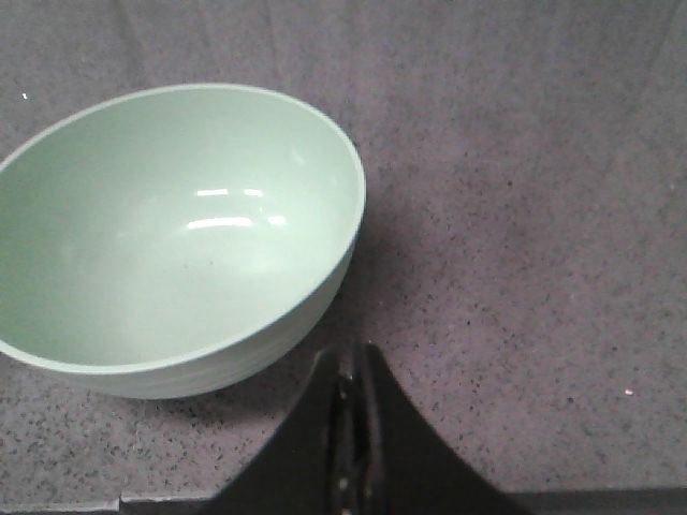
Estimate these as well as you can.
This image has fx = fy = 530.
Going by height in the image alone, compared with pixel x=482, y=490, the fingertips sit higher.
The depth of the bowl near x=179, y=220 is 35.8 cm.
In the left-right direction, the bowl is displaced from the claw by 11.3 cm to the left.
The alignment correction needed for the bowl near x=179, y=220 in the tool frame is 11.3 cm to the left and 3.9 cm down.
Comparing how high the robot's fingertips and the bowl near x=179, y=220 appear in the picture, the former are lower.
